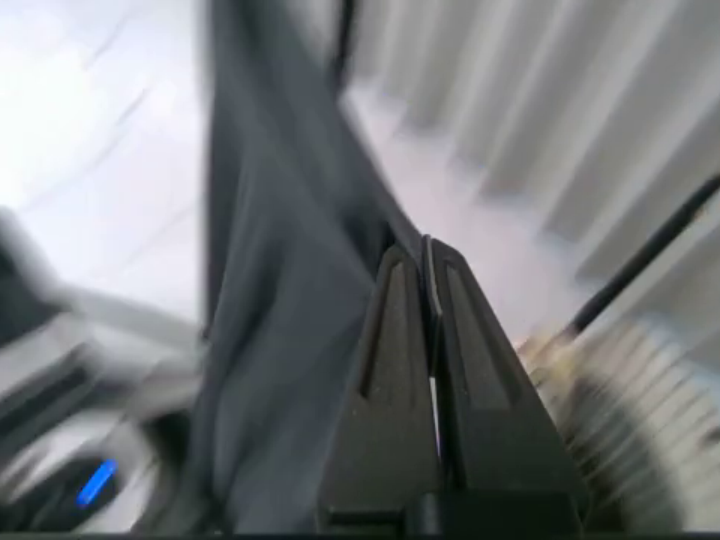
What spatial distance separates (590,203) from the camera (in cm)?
143.5

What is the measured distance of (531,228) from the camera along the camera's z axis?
1613 mm

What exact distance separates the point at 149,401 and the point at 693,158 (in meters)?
1.30

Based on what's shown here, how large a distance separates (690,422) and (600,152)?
0.81 metres

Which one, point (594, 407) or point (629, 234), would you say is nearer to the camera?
point (594, 407)

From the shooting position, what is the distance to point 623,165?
1.31 meters

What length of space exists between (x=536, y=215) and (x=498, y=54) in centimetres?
52.2

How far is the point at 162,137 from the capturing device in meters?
1.57

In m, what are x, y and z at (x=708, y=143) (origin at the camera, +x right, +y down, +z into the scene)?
(0.817, -0.297, 1.093)

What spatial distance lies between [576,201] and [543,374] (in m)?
0.92

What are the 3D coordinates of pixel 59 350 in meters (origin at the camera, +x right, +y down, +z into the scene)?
(-0.324, 0.087, 0.529)

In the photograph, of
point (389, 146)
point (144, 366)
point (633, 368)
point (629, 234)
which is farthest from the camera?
point (389, 146)

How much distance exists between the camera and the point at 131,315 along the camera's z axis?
3.833ft

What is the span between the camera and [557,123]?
4.649 feet

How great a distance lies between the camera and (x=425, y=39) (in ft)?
5.29

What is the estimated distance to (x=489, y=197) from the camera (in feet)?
5.46

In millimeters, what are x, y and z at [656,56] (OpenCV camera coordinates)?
(705, -509, 1115)

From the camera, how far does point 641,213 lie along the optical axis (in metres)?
1.28

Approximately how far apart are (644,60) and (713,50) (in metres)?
0.14

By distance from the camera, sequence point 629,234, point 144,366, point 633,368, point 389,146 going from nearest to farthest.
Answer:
point 633,368 < point 144,366 < point 629,234 < point 389,146

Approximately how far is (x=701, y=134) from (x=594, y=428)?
72.6cm

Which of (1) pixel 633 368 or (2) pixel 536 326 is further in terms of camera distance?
(2) pixel 536 326

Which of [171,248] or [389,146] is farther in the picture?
[389,146]
